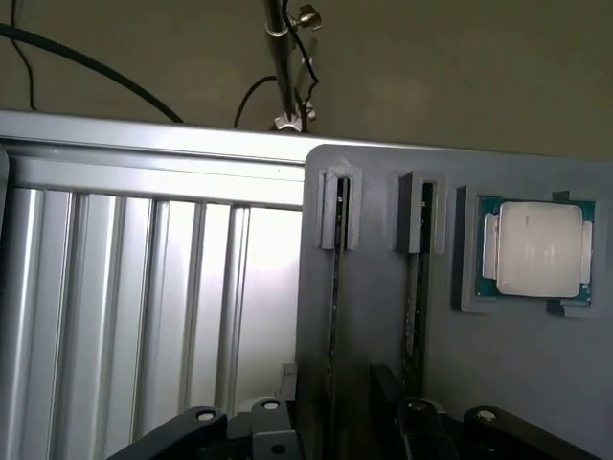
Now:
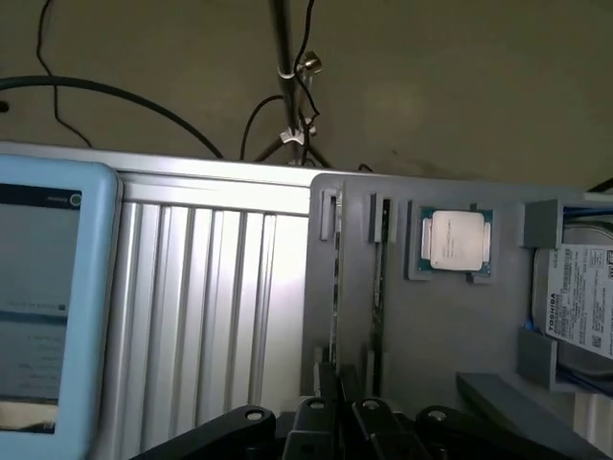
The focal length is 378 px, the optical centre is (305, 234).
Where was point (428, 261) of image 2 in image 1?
[493, 281]
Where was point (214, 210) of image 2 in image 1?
[155, 200]
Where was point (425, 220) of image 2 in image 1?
[488, 218]
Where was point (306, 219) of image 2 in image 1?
[297, 214]
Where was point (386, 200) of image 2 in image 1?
[427, 185]
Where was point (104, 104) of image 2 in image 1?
[84, 91]
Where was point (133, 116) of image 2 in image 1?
[115, 104]
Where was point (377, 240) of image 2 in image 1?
[414, 248]
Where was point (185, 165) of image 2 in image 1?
[113, 130]
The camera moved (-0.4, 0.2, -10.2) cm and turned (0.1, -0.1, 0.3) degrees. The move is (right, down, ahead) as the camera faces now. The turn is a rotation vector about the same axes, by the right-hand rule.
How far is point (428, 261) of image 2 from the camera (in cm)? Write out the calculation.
In image 1: (493, 281)
Lens distortion: small
Corrected for the turn = (493, 281) rotated by (-0.1, 0.1, -0.3) degrees = (494, 281)
Shift in x = 494 - 428 = 66 px
Pixels from centre = 494 - 305 = 189 px
Depth = (focal length * move right - pixels from centre * move ahead) / shift = (378 * (-0.4) - 189 * (-10.2)) / 66 = (-151.2 - (-1927.8)) / 66 = 1776.6 / 66 = 26.9 cm
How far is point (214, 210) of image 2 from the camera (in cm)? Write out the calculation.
In image 1: (155, 200)
Lens distortion: small
Corrected for the turn = (155, 200) rotated by (-0.1, 0.1, -0.3) degrees = (156, 201)
Shift in x = 156 - 214 = -58 px
Pixels from centre = 156 - 305 = -149 px
Depth = (focal length * move right - pixels from centre * move ahead) / shift = (378 * (-0.4) - (-149) * (-10.2)) / (-58) = (-151.2 - 1519.8) / (-58) = -1671 / (-58) = 28.8 cm
